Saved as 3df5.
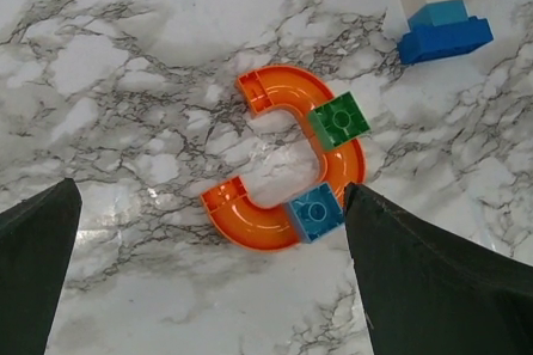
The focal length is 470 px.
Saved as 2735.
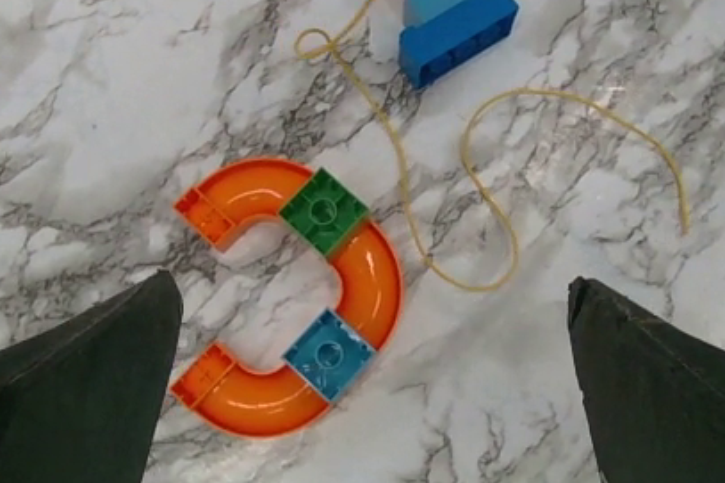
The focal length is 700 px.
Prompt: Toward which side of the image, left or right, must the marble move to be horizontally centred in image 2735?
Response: Right.

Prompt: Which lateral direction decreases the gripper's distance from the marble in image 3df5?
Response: Left.

